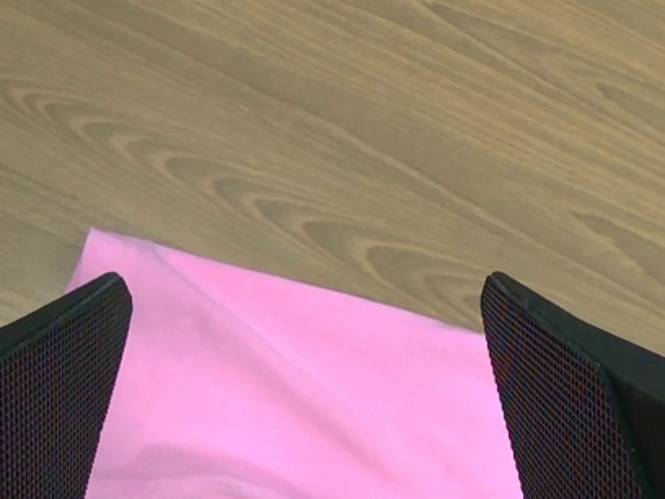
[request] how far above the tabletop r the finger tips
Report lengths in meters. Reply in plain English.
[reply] To bring its tips level with the tabletop, the hand must descend 0.164 m.
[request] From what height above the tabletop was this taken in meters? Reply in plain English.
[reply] The lens's height over the tabletop is 0.308 m.
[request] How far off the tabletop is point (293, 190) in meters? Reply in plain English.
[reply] Measured up from the tabletop, point (293, 190) is at 0.000 m.
